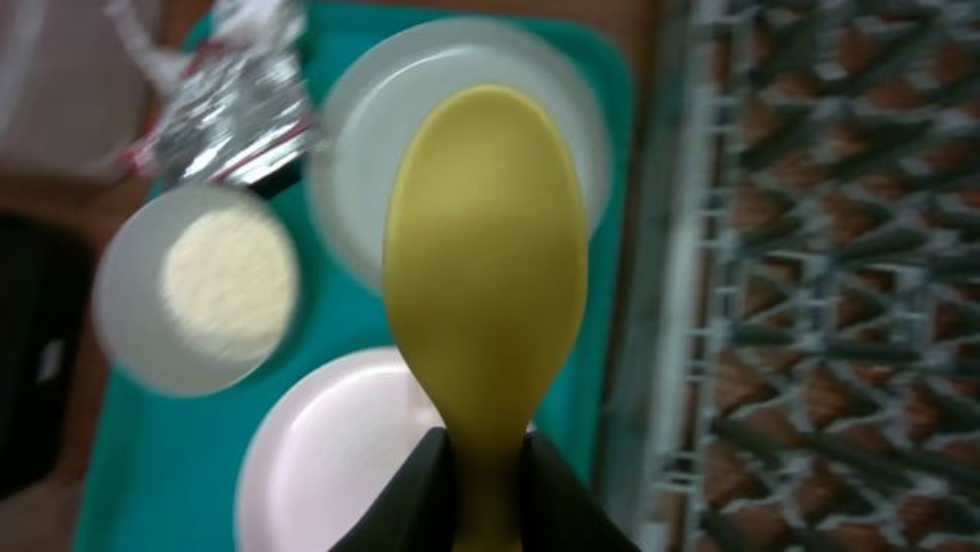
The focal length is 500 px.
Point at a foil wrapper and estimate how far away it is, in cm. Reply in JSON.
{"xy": [233, 131], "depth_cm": 29.1}
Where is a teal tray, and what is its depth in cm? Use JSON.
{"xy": [172, 442], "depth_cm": 32.1}
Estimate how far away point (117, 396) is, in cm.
32.0
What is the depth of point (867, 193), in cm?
29.6
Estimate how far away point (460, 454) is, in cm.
8.9
